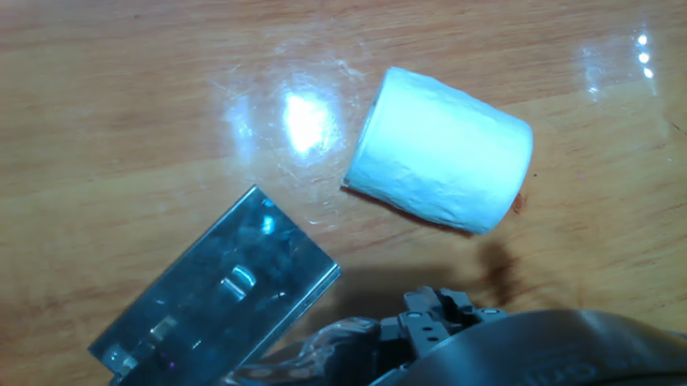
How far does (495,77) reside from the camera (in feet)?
1.341

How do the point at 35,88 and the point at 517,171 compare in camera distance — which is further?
the point at 35,88

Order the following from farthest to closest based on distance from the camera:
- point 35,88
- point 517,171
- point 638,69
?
point 638,69 → point 35,88 → point 517,171

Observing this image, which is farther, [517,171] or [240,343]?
[240,343]

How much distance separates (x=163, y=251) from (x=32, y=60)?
18.2cm

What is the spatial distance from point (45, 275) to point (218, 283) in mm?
136

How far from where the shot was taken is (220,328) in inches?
15.42

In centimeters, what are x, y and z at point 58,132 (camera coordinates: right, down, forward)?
(-23.1, -5.1, 38.6)

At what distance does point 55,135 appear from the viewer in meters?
0.386

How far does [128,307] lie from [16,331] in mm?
89

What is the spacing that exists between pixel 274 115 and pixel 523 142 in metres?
0.194

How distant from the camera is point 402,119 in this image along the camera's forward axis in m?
0.315

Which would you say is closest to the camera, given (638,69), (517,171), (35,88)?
(517,171)

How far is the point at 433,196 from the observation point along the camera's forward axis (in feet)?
1.096

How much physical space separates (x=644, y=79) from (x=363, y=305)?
1.006ft

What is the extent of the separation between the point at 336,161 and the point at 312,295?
0.112 m

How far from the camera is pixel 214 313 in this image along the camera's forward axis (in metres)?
0.391

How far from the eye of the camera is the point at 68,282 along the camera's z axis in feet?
1.274

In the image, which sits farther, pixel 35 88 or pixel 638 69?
pixel 638 69

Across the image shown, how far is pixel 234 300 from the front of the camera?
393mm

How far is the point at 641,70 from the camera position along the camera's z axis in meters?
0.416

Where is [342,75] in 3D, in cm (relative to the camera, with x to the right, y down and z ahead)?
(-0.6, -10.0, 40.0)

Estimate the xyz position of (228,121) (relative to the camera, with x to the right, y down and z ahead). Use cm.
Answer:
(-9.9, -6.1, 39.5)
